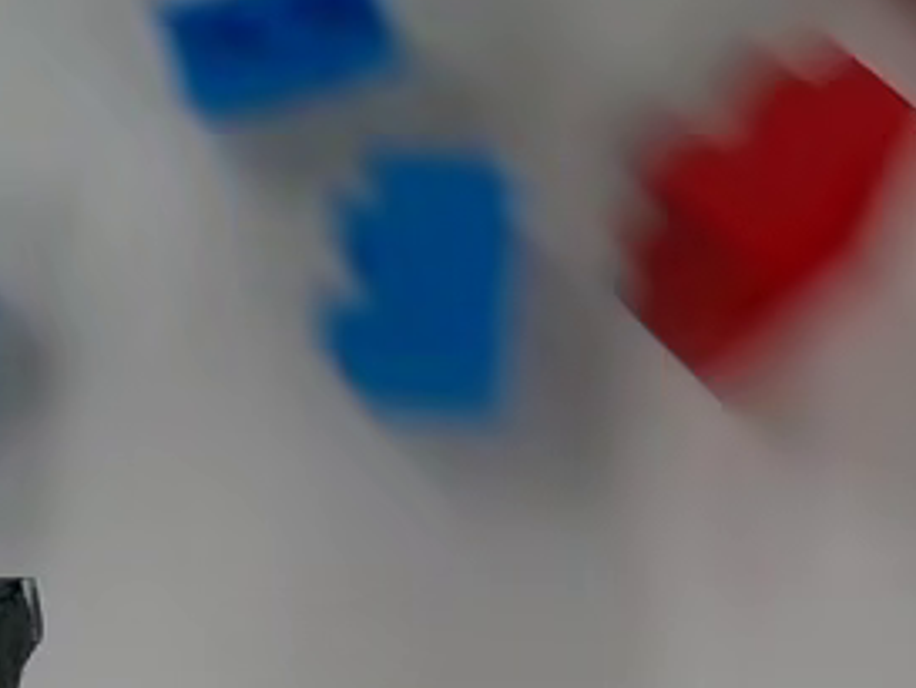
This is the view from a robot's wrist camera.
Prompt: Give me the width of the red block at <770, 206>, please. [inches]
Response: That'd be about 0.9 in.

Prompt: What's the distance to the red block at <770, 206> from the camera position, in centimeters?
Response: That's 16.5 cm.

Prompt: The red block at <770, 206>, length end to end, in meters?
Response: That's around 0.044 m.

